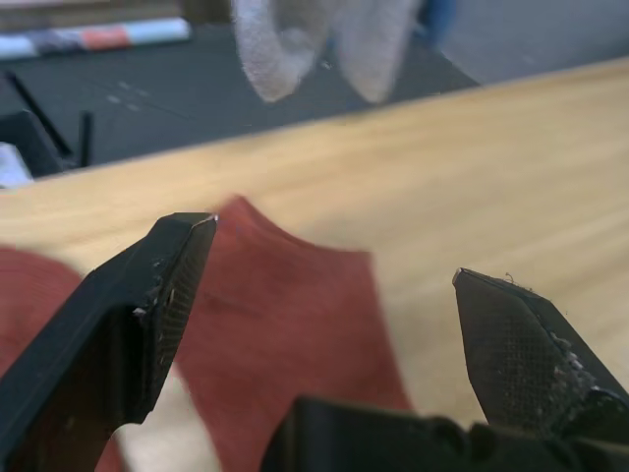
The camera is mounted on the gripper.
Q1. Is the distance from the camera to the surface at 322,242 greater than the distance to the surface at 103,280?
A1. Yes.

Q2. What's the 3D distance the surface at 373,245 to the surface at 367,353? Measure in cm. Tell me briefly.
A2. Approximately 5.9 cm.

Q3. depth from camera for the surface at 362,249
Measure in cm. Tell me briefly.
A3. About 21.5 cm.

